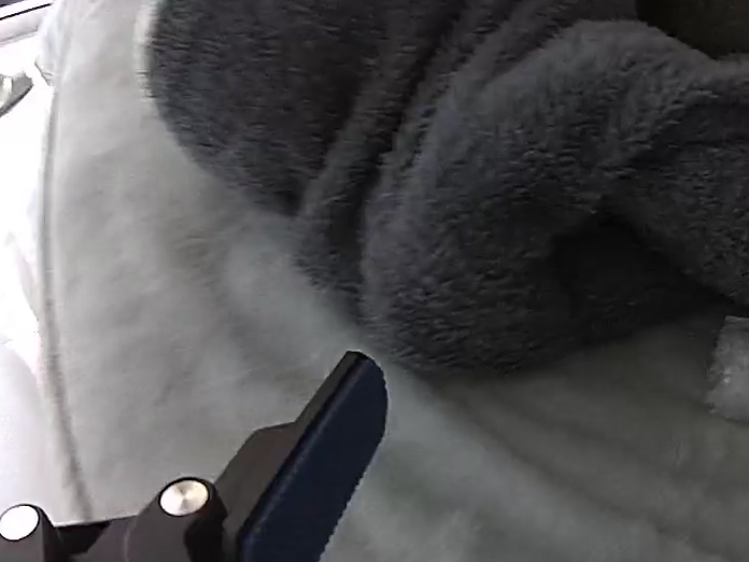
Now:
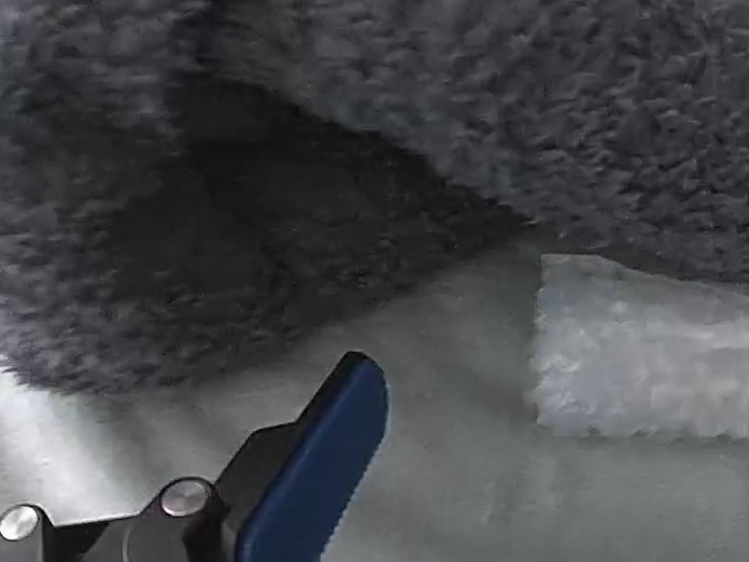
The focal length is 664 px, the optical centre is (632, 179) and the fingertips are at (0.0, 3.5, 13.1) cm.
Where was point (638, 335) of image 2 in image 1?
out of view
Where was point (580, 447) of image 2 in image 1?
[734, 426]
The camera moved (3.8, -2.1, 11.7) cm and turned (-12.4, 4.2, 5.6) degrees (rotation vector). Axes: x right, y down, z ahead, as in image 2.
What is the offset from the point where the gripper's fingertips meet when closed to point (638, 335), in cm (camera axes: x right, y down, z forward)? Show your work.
In image 1: out of view, so can't triangulate
Depth by eye ≈ 12.7 cm
Right of the camera = (x - centre x) × depth / focal length = (638 - 632) × 12.7 / 664 = 0.1 cm
Down from the camera = (y - centre y) × depth / focal length = (335 - 179) × 12.7 / 664 = 3.0 cm
Offset = (right, down, depth) - fingertips = (0.1, 3.0, 12.7) - (0.0, 3.5, 13.1) = (0.1, -0.5, -0.4) cm
Between the fingers? yes
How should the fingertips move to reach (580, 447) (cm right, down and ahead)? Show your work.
In image 1: (734, 426)
Lens distortion: large, but it mostly cancels out here
With the camera's turn undone = (734, 426) rotated by (12.4, -4.2, -5.6) degrees = (696, 263)
Shift in y = 263 - 447 = -184 px
Pixels from centre = 263 - 179 = 84 px
Depth = (focal length × move down - pixels from centre × move ahead) / shift = (664 × (-2.1) - 84 × 11.7) / (-184) = (-1394.4 - 982.8) / (-184) = -2377.2 / (-184) = 12.9 cm
Right of the camera ≈ -1.1 cm
Down from the camera ≈ 5.5 cm
Offset = (right, down, depth) - fingertips = (-1.1, 5.5, 12.9) - (0.0, 3.5, 13.1) = (-1.1, 2.0, -0.2) cm
Between the fingers? no
